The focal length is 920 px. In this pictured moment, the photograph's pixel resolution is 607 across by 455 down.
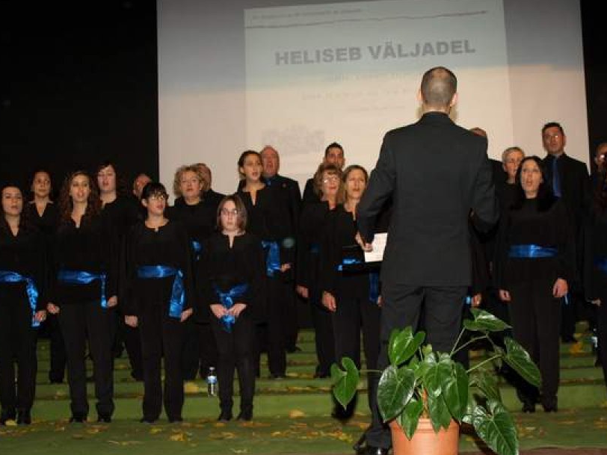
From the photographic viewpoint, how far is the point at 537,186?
601 centimetres

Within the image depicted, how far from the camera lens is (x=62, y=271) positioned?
6344 millimetres

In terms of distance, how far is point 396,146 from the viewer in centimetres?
400

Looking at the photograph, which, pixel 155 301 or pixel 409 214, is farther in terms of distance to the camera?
pixel 155 301

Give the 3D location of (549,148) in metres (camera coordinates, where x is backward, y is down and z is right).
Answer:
(-7.49, -0.65, 2.02)

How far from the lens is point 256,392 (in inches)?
257

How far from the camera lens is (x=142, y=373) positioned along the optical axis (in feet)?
23.0

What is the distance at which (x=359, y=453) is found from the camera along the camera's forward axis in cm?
440

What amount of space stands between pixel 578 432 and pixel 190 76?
18.2 feet

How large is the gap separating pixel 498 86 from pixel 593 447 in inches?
187

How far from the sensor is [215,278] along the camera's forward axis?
6.23 m

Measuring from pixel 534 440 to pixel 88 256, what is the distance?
3230 mm

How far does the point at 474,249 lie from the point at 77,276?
2.69 metres

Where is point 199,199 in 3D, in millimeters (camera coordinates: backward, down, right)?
(-7251, -224, -815)

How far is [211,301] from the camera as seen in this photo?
6247 millimetres

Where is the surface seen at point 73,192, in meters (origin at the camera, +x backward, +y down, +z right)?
(-6.39, -0.24, -1.59)

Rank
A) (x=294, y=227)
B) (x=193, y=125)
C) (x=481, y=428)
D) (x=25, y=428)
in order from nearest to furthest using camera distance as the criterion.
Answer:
(x=481, y=428), (x=25, y=428), (x=294, y=227), (x=193, y=125)

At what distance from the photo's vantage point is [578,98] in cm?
850

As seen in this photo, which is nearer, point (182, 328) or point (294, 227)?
point (182, 328)

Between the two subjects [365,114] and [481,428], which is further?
[365,114]

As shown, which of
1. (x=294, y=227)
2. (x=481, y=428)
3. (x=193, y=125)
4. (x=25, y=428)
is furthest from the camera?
(x=193, y=125)

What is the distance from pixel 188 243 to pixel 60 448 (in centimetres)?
171

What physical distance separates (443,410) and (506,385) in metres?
2.74
